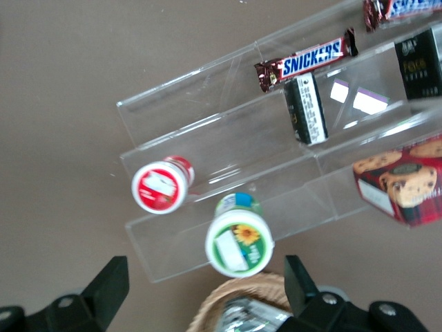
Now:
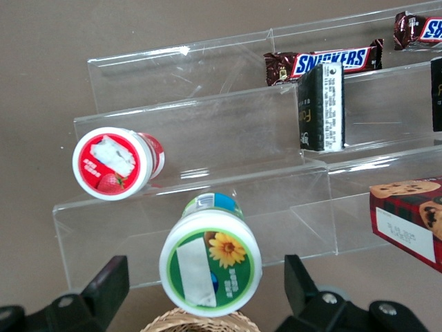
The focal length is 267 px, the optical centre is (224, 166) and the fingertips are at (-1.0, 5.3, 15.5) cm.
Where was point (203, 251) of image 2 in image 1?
[232, 238]
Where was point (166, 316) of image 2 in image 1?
[220, 288]
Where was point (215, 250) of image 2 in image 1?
[239, 236]
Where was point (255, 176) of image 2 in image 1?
[262, 174]
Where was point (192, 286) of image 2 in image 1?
[230, 260]
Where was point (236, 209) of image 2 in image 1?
[251, 203]
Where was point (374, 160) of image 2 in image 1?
[353, 142]
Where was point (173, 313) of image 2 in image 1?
[225, 285]
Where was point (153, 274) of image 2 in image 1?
[203, 258]
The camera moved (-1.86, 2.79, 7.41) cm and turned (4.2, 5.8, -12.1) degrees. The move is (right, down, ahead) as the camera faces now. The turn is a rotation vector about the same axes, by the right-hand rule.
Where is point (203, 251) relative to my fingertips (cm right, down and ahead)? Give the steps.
In image 1: (232, 238)
Lens distortion: small
Corrected for the turn = (232, 238) rotated by (-4.2, -5.8, 12.1) degrees = (187, 257)
Shift in x = 187 − 203 = -16 px
Pixels from centre = 187 − 224 = -37 px
Depth = (focal length × move right − pixels from centre × move ahead) ÷ shift = (267 × (-1.86) − (-37) × 7.41) ÷ (-16) = (-496.62 − (-274.17)) ÷ (-16) = -222.45 ÷ (-16) = 13.9 cm
Right of the camera = (x − centre x) × depth ÷ focal length = (203 − 224) × 13.9 ÷ 267 = -1.1 cm
Down from the camera = (y − centre y) × depth ÷ focal length = (251 − 166) × 13.9 ÷ 267 = 4.4 cm
Offset = (right, down, depth) − fingertips = (-1.1, 4.4, 13.9) − (-1.0, 5.3, 15.5) = (-0.1, -0.9, -1.6) cm
Between the fingers? maybe
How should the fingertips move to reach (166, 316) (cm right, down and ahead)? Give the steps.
In image 1: (220, 288)
Lens distortion: small
Corrected for the turn = (220, 288) rotated by (-4.2, -5.8, 12.1) degrees = (163, 307)
Shift in y = 307 − 316 = -9 px, too small to triangulate
Estimated depth ≈ 35.1 cm
Right of the camera ≈ -7.7 cm
Down from the camera ≈ 19.9 cm
Offset = (right, down, depth) − fingertips = (-7.7, 19.9, 35.1) − (-1.0, 5.3, 15.5) = (-6.7, 14.6, 19.6) cm
Between the fingers? no
